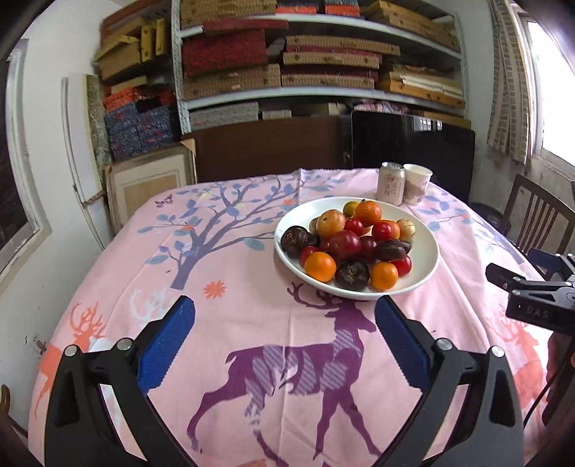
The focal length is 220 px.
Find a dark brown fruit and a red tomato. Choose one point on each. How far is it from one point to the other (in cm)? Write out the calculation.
Dark brown fruit: at (294, 239), depth ≈ 29.7 cm
Red tomato: at (402, 265), depth ≈ 26.5 cm
Gap in the image plane ≈ 14.8 cm
Depth gap = 29.7 − 26.5 = 3.2 cm
Distance = √(gap in the image plane² + depth gap²) = √(14.8² + 3.2²) = 15.1 cm
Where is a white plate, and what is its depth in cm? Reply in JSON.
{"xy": [424, 253], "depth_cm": 29.2}
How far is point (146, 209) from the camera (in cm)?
53.5
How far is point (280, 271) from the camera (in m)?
0.310
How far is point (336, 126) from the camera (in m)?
1.090
